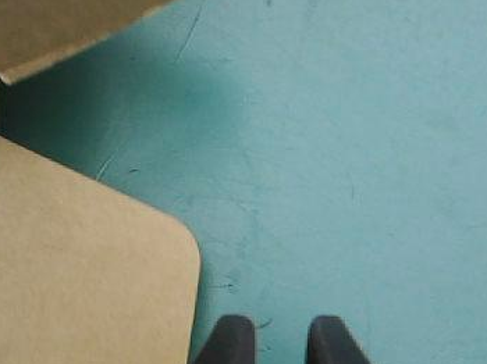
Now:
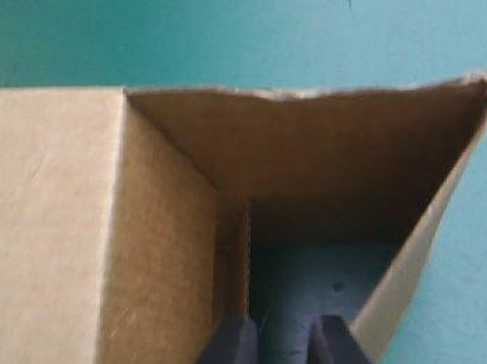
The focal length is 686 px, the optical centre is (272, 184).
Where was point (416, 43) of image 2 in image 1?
out of view
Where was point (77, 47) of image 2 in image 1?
out of view
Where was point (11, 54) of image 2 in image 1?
out of view
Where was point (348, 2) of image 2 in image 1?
out of view
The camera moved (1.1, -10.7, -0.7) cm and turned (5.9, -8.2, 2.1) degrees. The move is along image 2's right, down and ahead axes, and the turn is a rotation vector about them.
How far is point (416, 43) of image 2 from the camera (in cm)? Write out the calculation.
Match in image 1: out of view, so can't triangulate
Estimated depth: about 39.6 cm
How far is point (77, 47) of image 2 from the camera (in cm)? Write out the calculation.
Match in image 1: out of view, so can't triangulate
Estimated depth: about 42.1 cm
